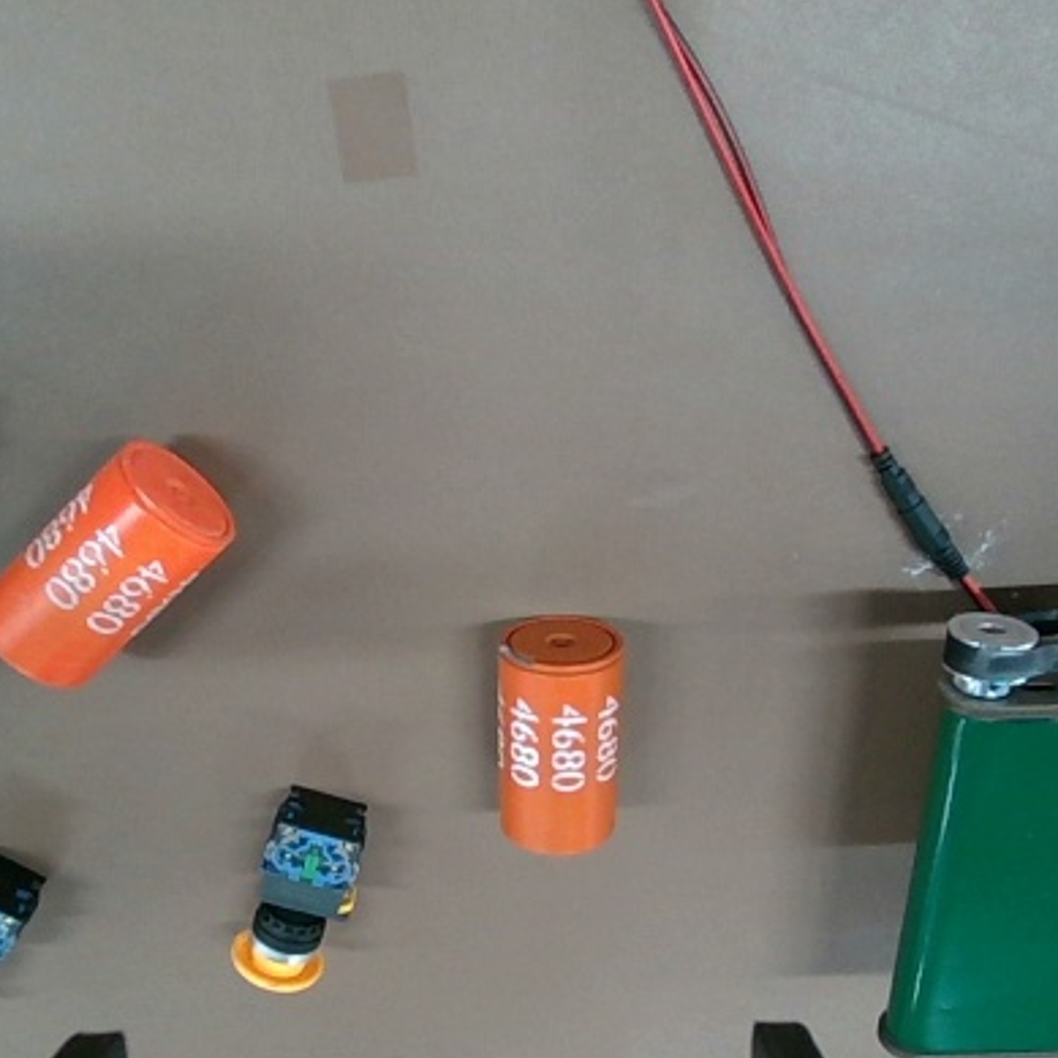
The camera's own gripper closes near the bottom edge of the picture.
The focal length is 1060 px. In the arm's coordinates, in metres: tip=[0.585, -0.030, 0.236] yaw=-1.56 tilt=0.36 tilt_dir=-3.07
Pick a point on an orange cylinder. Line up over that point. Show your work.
Orange cylinder: pixel (145, 523)
Where the gripper would land: (467, 529)
Error right in the image ≈ -0.102 m
Error up in the image ≈ 0.020 m
Image right, in the arm's axes = (cos(yaw), sin(yaw)) = (cos(-1.56), sin(-1.56)) = (0.011, -1.000)
Image up, in the arm's axes = (-sin(yaw), cos(yaw)) = (1.000, 0.011)
Move = error right · image right + error up · image up = -0.102 · (0.011, -1.000) + 0.020 · (1.000, 0.011) = (0.019, 0.102) m
Target = tip + move = (0.585, -0.030) + (0.019, 0.102) = (0.604, 0.072) m
Distance to move = √(0.019² + 0.102²) = 0.104 m
Lined up before moving (within 0.02 m)? 0.104 ≥ 0.02, so no
